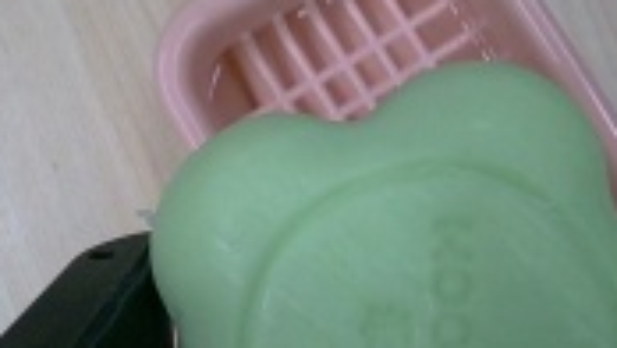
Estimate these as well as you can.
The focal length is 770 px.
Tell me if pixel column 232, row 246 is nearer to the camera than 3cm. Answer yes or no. no
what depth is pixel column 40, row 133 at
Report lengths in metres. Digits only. 0.203
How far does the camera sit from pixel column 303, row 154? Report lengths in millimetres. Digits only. 73
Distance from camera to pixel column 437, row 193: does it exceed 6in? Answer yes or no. no
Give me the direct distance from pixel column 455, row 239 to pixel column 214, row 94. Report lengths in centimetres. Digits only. 11.3
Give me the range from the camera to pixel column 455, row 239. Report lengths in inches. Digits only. 2.6
